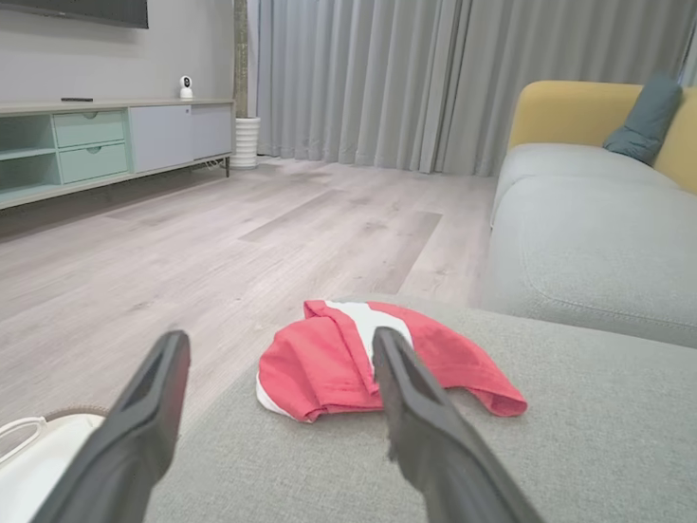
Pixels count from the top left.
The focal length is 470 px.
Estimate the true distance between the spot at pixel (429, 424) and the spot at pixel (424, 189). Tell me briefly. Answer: About 3.25 m, straight-line.
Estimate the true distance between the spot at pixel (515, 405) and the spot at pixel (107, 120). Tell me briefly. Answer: About 2.26 m, straight-line.
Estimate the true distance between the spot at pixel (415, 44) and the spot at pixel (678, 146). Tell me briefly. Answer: About 2.21 m, straight-line.
